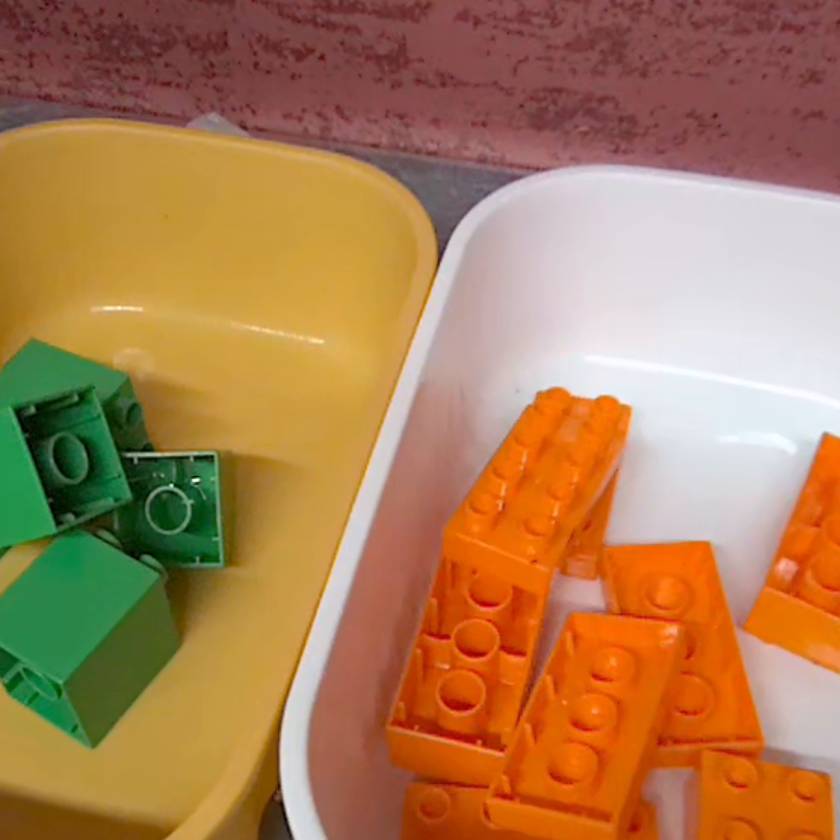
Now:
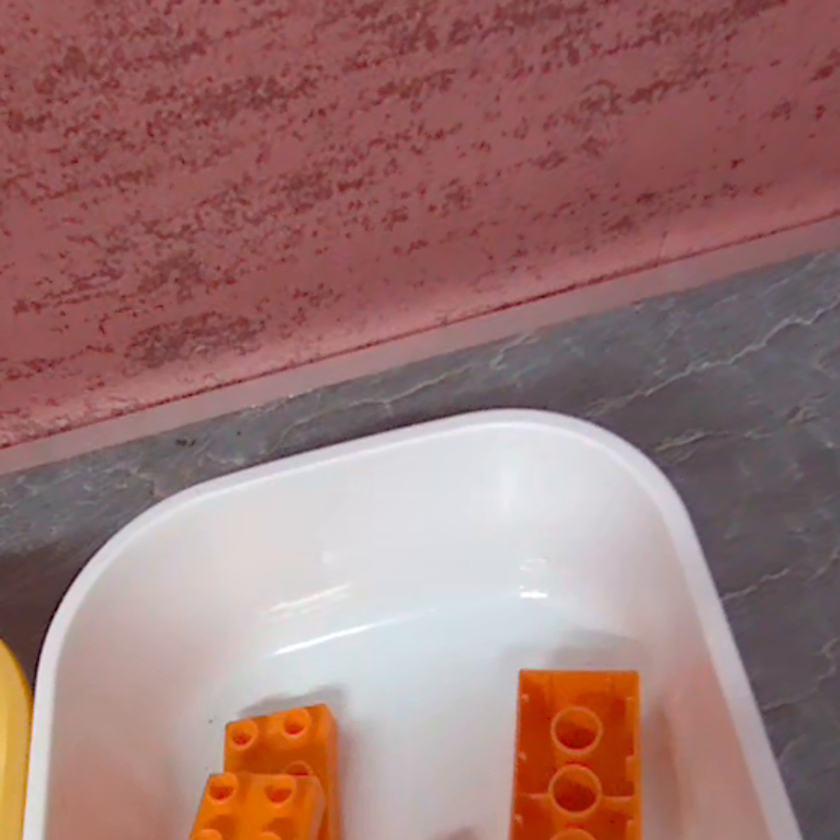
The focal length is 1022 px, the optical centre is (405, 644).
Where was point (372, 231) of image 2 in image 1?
[785, 83]
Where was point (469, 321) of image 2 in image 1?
hidden
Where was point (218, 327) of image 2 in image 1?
[610, 114]
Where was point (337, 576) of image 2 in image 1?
[684, 309]
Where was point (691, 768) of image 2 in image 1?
out of view
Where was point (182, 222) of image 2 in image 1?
out of view
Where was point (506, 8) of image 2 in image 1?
out of view
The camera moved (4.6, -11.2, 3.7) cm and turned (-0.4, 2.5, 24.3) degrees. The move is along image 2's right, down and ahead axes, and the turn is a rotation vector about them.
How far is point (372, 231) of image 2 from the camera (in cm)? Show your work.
Match in image 1: (785, 83)
Lens distortion: small, but non-square pixels can throw off triangulation
Depth by eye ~ 37.1 cm
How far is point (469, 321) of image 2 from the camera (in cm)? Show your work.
Match in image 1: hidden, so can't triangulate
Depth by eye ~ 39.9 cm
